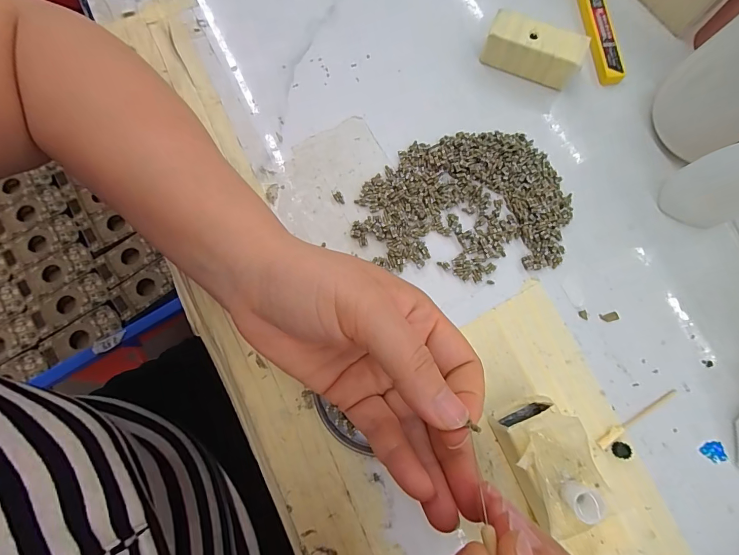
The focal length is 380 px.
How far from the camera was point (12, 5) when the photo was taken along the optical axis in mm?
209

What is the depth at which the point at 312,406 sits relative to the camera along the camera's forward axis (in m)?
0.224

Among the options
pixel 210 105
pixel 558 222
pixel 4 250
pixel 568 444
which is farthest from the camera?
pixel 4 250

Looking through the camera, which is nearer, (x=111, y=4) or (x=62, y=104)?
(x=62, y=104)

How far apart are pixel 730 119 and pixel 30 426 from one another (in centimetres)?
41.6

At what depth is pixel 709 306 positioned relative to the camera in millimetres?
234

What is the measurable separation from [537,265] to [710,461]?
0.488 ft

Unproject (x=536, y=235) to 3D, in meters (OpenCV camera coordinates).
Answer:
(0.108, -0.027, 0.240)

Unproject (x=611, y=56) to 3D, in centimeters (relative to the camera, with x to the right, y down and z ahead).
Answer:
(17.6, -16.1, 26.7)

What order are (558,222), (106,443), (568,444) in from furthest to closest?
1. (558,222)
2. (106,443)
3. (568,444)

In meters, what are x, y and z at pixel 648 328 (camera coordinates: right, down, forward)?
(0.176, 0.032, 0.231)

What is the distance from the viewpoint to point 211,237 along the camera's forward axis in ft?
0.572

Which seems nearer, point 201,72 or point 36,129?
point 36,129

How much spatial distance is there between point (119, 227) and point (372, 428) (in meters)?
0.539

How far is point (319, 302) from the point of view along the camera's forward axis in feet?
0.474

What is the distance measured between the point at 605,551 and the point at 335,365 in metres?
0.155

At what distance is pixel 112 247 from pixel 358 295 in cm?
53.0

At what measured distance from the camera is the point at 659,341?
22.9 centimetres

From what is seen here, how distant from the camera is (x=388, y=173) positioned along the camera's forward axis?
0.254 m

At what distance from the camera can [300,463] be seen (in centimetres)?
21.7

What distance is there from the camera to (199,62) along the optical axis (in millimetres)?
280

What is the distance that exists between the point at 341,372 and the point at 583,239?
181 millimetres
